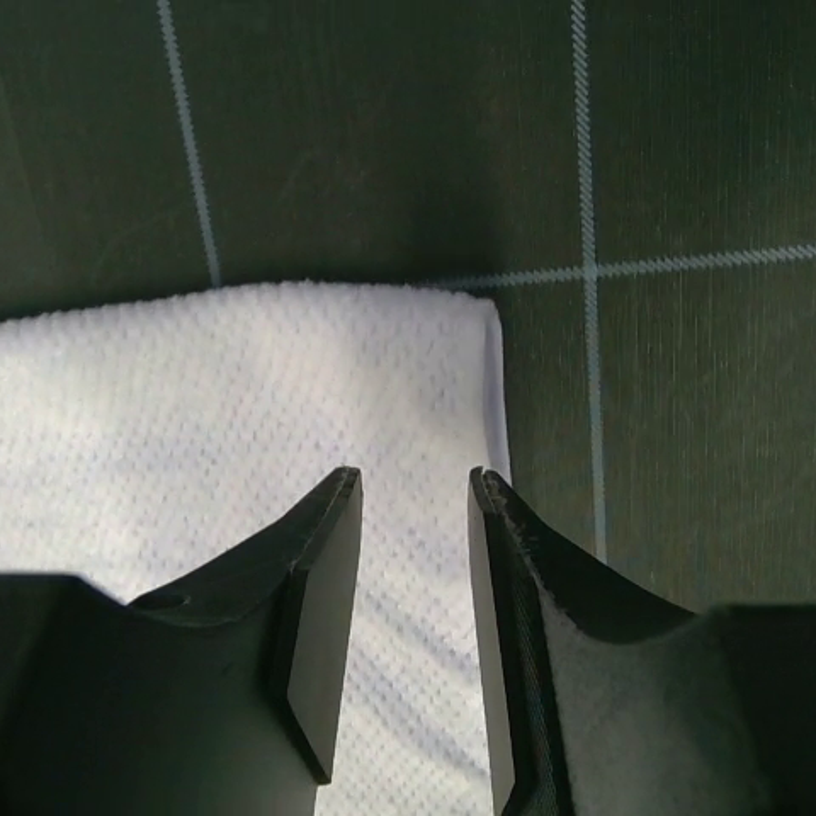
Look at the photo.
The axial distance from the jaws to the white towel at (x=113, y=442) is 2 inches.
